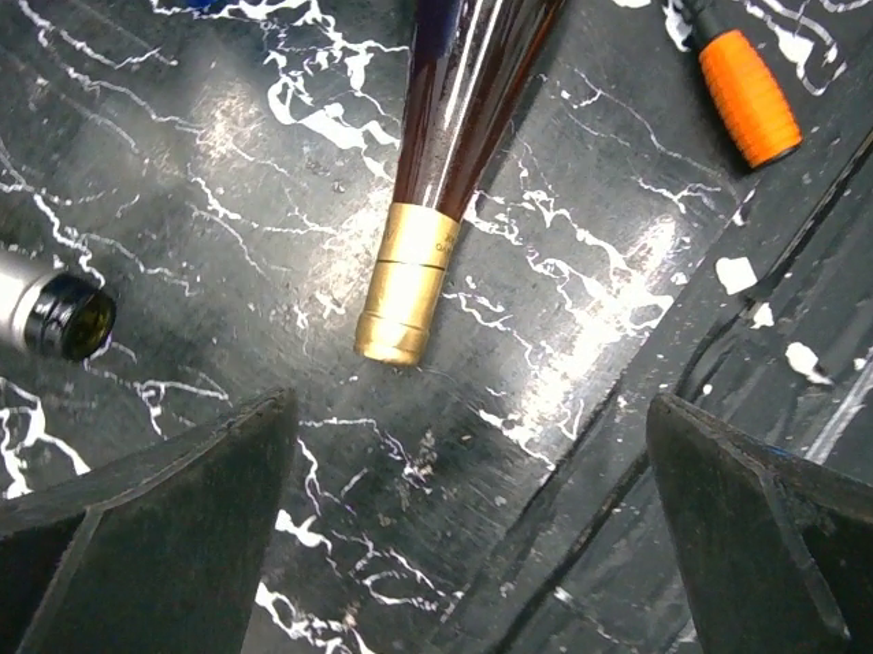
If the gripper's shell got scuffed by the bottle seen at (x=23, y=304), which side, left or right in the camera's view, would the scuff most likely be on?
left
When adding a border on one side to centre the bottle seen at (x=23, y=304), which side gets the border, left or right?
left
